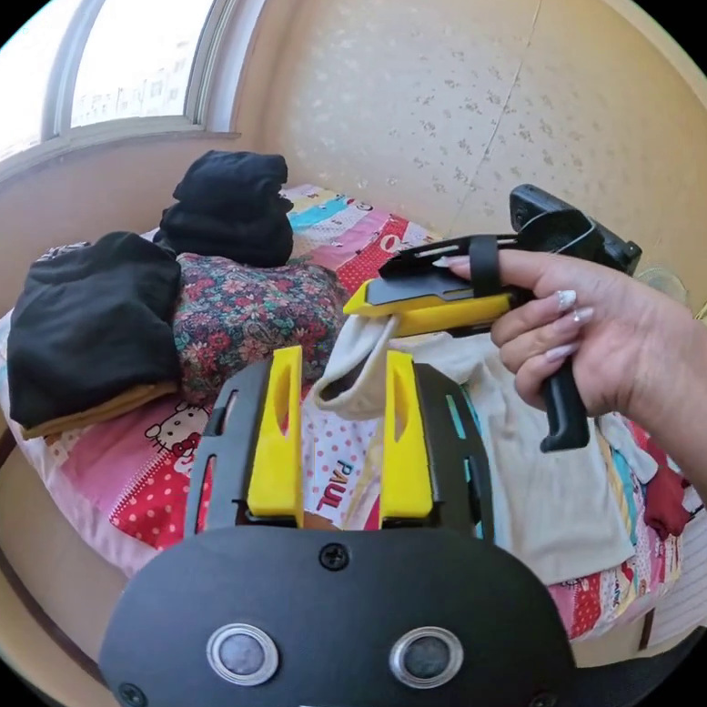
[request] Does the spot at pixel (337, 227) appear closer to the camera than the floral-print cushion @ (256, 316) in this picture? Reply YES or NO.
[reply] NO.
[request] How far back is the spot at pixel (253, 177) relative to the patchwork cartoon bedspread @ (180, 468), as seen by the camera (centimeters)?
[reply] 26.8
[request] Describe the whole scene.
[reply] A bed or similar surface with a colourful patchwork cover sits beside a window and a patterned wall. Dark and floral fabric items are piled on the left, and a white garment is spread out on the right. A hand with painted nails works a black and yellow gripper, while a second similar gripper is in the foreground.
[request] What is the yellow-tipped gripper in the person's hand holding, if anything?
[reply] Part of a white garment
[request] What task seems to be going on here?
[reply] Folding clothes
